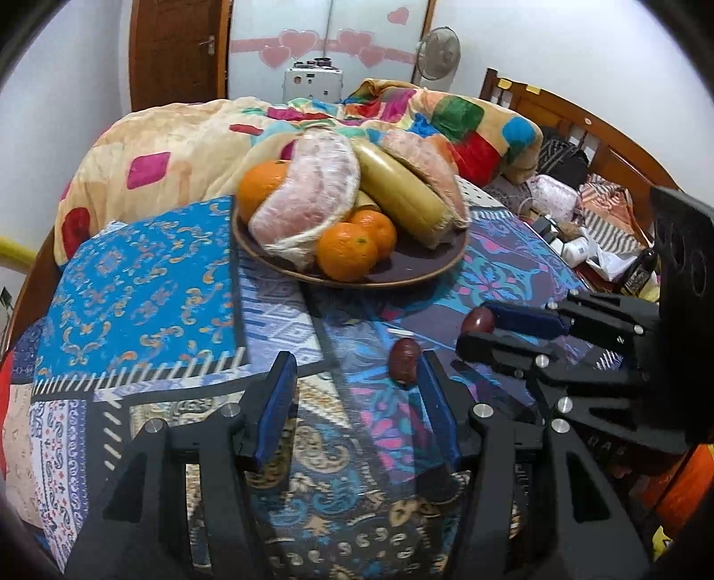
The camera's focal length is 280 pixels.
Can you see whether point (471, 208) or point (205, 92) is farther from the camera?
Point (205, 92)
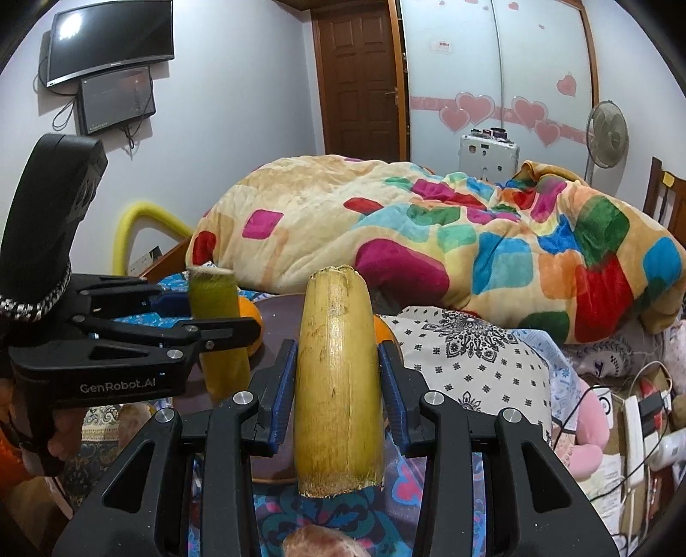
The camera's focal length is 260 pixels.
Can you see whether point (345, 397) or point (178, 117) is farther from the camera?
Point (178, 117)
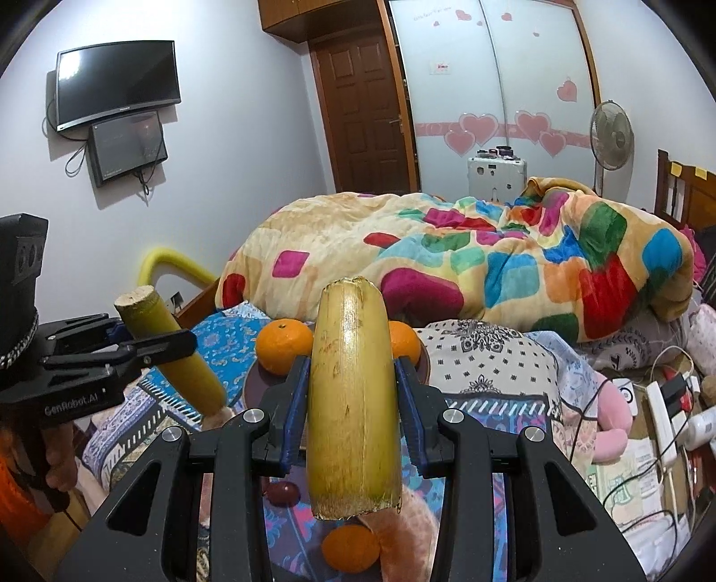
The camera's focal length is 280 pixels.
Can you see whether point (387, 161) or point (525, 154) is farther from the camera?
Point (387, 161)
